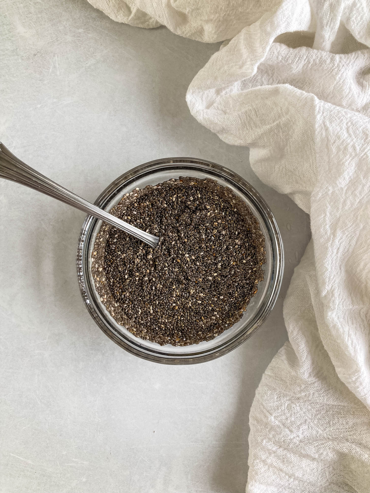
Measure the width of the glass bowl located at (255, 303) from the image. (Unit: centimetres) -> about 11.1 cm
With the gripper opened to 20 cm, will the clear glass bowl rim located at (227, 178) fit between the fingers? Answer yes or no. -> yes
